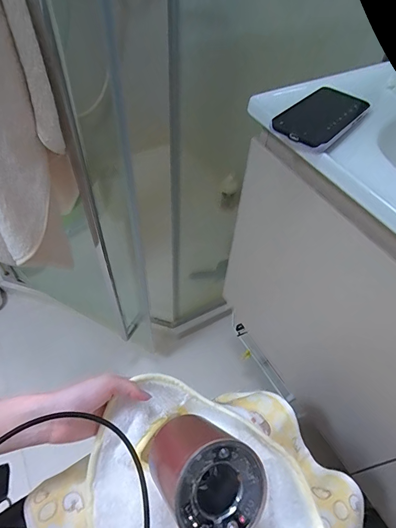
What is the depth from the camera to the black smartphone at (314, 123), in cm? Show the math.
Edge pixels: (271, 127), (369, 104)
Physical size across the line of sight ~ 12.8 cm
Apparent size = sqrt((369 - 271)**2 + (127 - 104)**2) = 101 px
Focal length ~ 340 px
Distance = focal length * physical size / apparent size = 340 * 12.8 / 101 = 43.1 cm
